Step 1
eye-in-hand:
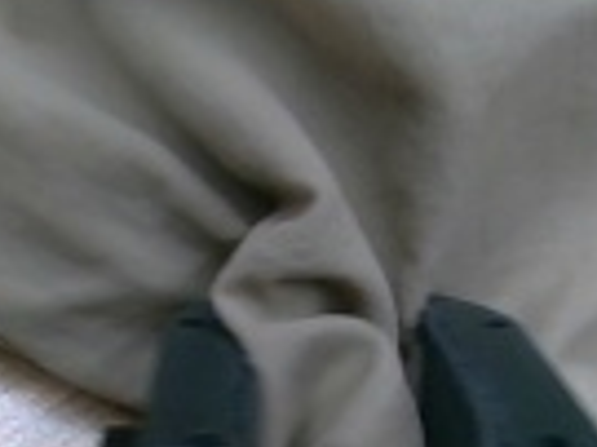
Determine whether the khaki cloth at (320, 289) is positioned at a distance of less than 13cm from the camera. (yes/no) Yes
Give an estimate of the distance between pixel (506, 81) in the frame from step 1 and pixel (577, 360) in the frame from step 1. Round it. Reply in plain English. Pixel (506, 81) in the frame from step 1 and pixel (577, 360) in the frame from step 1 sit about 3cm from each other.
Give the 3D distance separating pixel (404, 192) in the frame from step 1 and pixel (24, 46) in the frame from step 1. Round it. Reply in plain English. Straight-line distance, pixel (404, 192) in the frame from step 1 to pixel (24, 46) in the frame from step 1: 4cm.
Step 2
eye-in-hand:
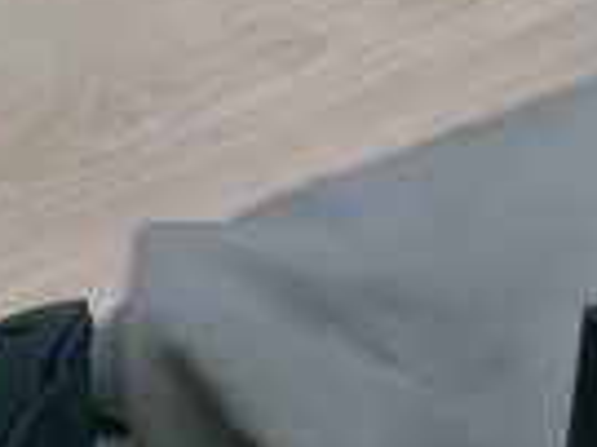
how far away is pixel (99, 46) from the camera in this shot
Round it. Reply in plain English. From where the picture was taken, pixel (99, 46) is about 24cm away.
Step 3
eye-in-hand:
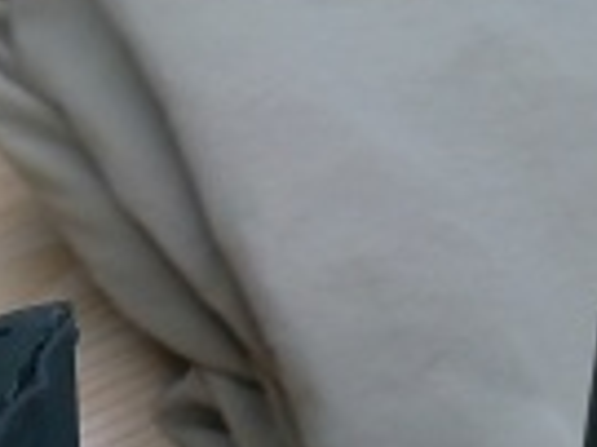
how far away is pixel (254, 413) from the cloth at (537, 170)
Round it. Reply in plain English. The vector from the cloth at (537, 170) to pixel (254, 413) has a length of 7cm.
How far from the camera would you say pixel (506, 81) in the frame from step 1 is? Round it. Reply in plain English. In camera coordinates, pixel (506, 81) in the frame from step 1 has a depth of 10cm.
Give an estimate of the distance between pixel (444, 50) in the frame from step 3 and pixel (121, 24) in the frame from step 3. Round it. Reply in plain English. The 3D distance between pixel (444, 50) in the frame from step 3 and pixel (121, 24) in the frame from step 3 comes to 6cm.
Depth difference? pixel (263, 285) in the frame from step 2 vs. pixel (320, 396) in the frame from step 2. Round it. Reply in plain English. The camera's distance to pixel (263, 285) in the frame from step 2 is greater than its distance to pixel (320, 396) in the frame from step 2 by 2cm.
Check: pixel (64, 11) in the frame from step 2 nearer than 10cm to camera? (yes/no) No
